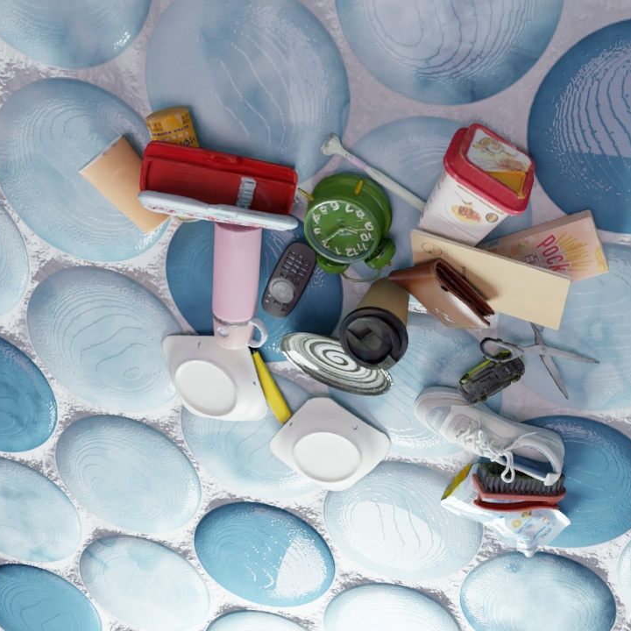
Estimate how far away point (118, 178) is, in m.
1.07
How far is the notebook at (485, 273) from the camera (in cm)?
104.8
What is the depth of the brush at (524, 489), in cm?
124.0
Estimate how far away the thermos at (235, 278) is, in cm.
115.3
